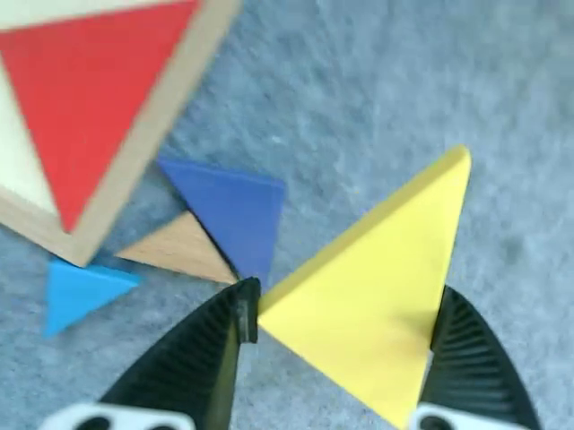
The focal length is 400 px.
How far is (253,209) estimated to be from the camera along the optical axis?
14.9 cm

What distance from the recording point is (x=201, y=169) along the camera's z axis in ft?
0.475

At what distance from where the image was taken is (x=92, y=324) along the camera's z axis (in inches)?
6.66

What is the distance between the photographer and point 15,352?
0.170 metres

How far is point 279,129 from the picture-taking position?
15.0cm

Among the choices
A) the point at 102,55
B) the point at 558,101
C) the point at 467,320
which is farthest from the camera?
the point at 558,101

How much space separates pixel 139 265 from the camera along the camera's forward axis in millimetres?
163

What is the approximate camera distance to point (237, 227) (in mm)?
151

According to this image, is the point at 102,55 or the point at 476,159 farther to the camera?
the point at 476,159

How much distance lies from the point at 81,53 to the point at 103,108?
0.059 ft

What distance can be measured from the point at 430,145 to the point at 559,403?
14.8 cm

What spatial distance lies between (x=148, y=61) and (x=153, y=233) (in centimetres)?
6.0

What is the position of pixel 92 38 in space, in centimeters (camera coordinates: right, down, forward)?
(-6.5, -5.6, 12.9)

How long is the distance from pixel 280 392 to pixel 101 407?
0.405 ft

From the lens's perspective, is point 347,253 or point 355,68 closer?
point 347,253

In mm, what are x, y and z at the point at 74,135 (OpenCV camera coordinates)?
(-75, -27, 138)

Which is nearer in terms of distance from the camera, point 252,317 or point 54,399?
point 252,317

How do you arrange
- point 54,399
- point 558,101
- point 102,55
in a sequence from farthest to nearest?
1. point 54,399
2. point 558,101
3. point 102,55

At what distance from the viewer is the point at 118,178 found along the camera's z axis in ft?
0.472

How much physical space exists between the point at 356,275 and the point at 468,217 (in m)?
0.083

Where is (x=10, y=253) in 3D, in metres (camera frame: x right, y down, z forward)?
(-0.112, 0.015, 0.158)

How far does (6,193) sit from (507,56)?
188mm

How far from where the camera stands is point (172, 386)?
0.265ft
